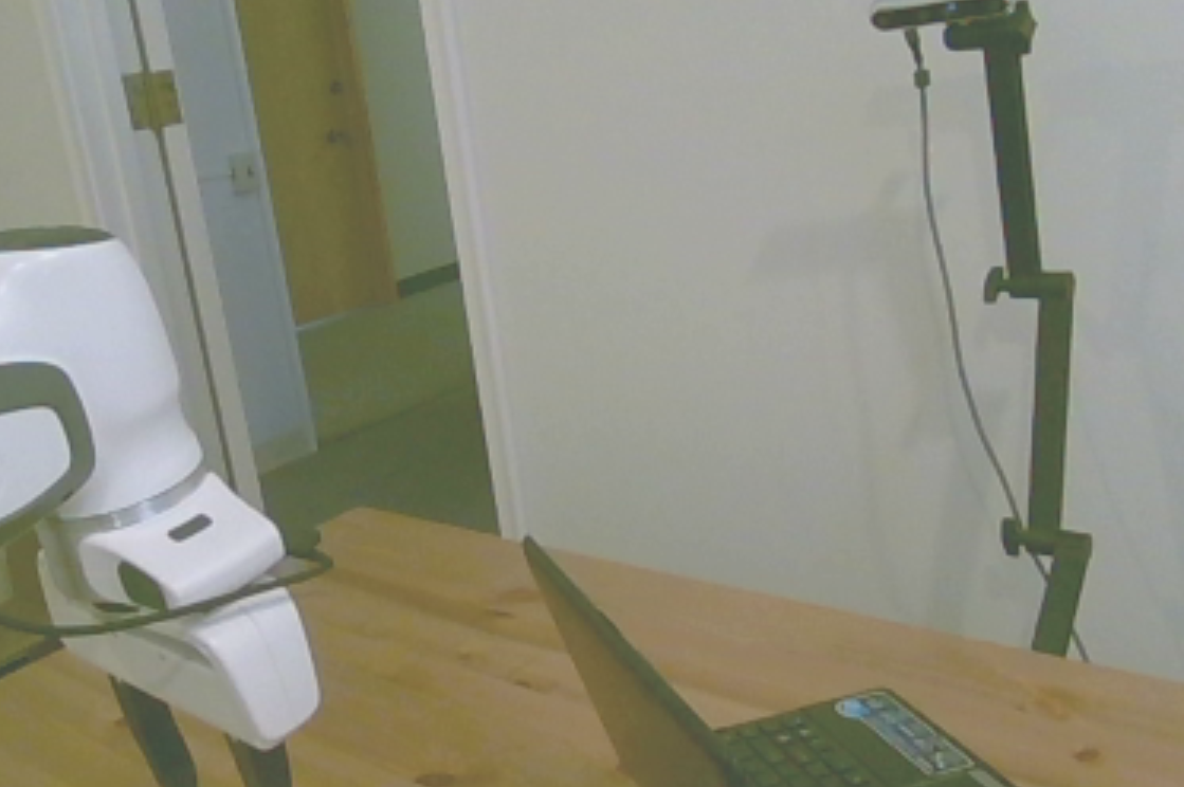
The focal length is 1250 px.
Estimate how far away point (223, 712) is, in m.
0.61
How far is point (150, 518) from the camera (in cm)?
59.8
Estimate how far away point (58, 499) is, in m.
0.55
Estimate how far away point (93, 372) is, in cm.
56.9
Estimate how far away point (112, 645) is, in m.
0.67
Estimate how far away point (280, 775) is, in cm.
65.8
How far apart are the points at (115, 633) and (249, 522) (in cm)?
11.9
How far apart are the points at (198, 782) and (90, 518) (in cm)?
22.4
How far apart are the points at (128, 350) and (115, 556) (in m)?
0.10
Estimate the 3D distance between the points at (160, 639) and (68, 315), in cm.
18.0
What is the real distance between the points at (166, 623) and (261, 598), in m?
0.05
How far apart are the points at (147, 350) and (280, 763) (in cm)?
23.1
